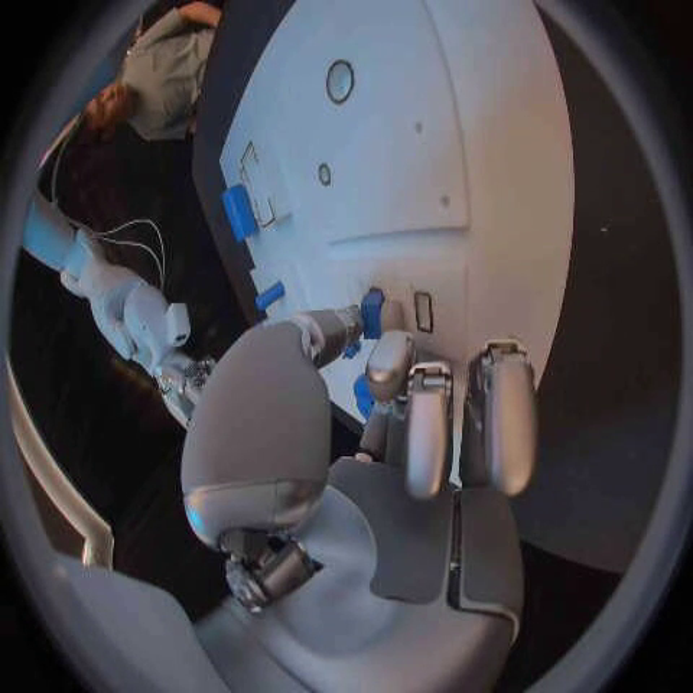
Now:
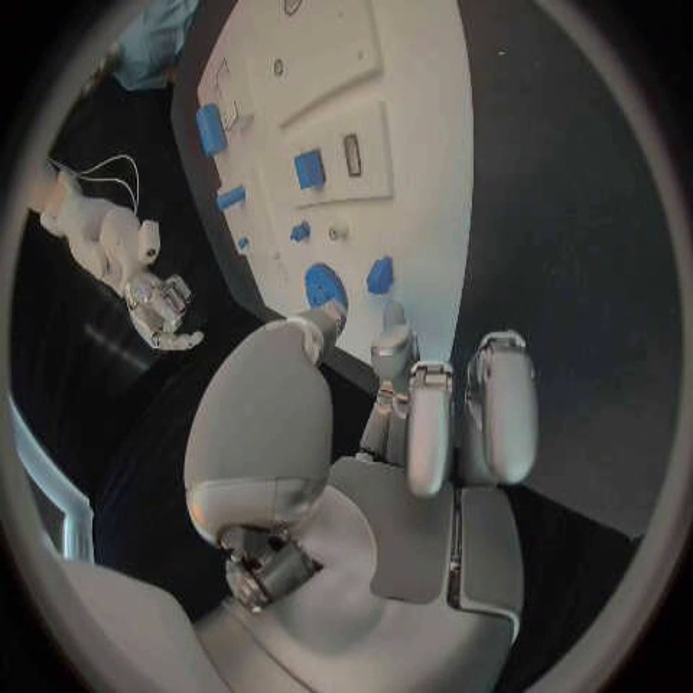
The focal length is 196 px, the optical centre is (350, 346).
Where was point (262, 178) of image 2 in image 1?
[304, 284]
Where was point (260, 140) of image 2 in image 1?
[302, 246]
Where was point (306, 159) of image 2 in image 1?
[370, 307]
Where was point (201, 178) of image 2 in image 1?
[229, 249]
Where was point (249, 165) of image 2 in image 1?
[287, 264]
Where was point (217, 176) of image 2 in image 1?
[248, 256]
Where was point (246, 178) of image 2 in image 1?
[285, 277]
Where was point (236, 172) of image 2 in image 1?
[272, 267]
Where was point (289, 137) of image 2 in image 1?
[340, 259]
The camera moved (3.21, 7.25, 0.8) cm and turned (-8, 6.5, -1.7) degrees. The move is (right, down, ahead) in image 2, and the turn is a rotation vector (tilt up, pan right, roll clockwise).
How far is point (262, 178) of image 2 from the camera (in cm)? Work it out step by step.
Match in image 1: (304, 284)
Lens distortion: too large to triangulate
Depth by eye ≈ 18.2 cm
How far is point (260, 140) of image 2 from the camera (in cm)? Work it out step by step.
Match in image 1: (302, 246)
Lens distortion: too large to triangulate
Depth by eye ≈ 15.2 cm
